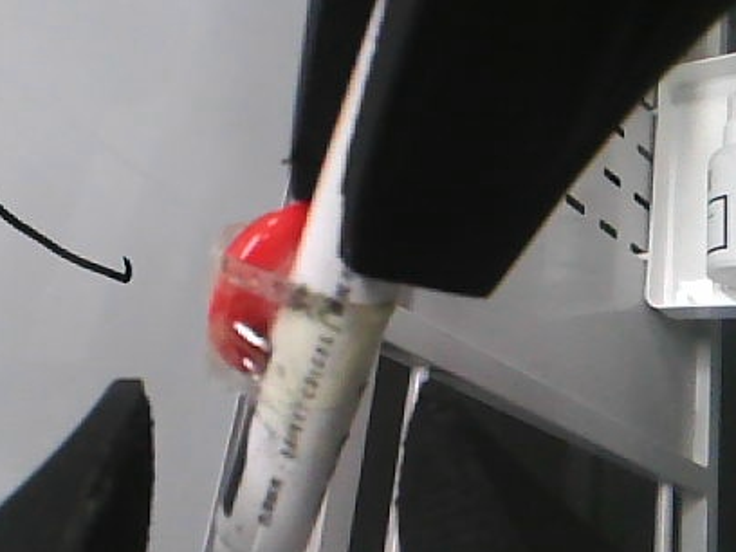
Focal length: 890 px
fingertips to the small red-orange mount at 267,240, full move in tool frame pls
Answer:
0.1 cm left, 2.3 cm up, 1.4 cm forward
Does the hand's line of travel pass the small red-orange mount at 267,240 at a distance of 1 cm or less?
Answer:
no
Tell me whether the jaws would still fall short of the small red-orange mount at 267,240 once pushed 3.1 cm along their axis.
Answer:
no
